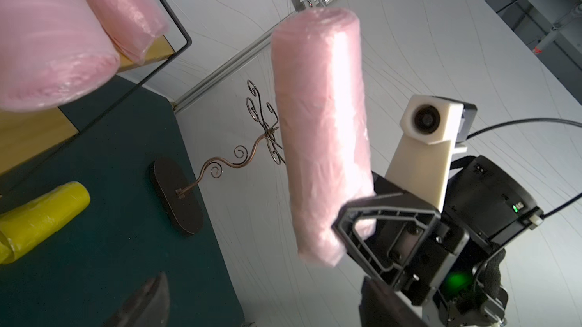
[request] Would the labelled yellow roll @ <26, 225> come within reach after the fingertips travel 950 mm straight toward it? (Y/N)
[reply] Y
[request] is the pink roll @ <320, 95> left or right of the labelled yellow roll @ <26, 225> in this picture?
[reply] right
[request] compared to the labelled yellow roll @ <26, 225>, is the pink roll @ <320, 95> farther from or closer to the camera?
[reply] closer
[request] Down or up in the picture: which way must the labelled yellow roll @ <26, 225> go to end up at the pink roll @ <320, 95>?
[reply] up
